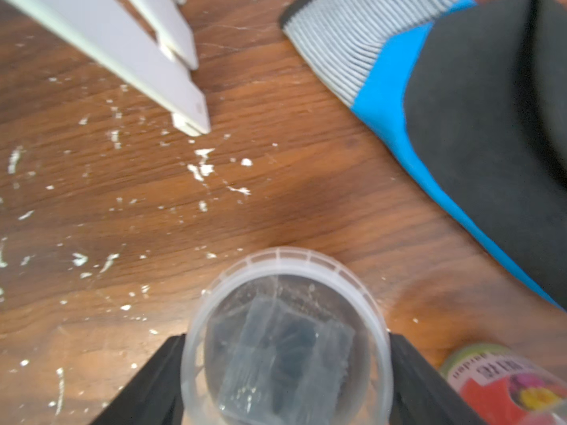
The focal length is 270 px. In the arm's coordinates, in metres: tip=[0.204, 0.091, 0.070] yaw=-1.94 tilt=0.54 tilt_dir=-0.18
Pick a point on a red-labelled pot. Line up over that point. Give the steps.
Red-labelled pot: pixel (501, 385)
Spot straight below the gripper: (297, 303)
Offset right in the picture: about 0.089 m
Offset up in the picture: about -0.022 m
Picture right, in the arm's axes = (cos(yaw), sin(yaw)) = (cos(-1.94), sin(-1.94)) = (-0.361, -0.933)
Picture up, in the arm's axes = (-sin(yaw), cos(yaw)) = (0.933, -0.361)
Move = offset right * picture right + offset up * picture up = 0.089 * (-0.361, -0.933) + (-0.022) * (0.933, -0.361) = (-0.053, -0.075) m
Goal = tip + move = (0.204, 0.091) + (-0.053, -0.075) = (0.151, 0.016) m
Distance to move = sqrt((-0.053)^2 + (-0.075)^2) = 0.092 m
Lined up before moving (within 0.02 m)? 0.092 >= 0.02, so no
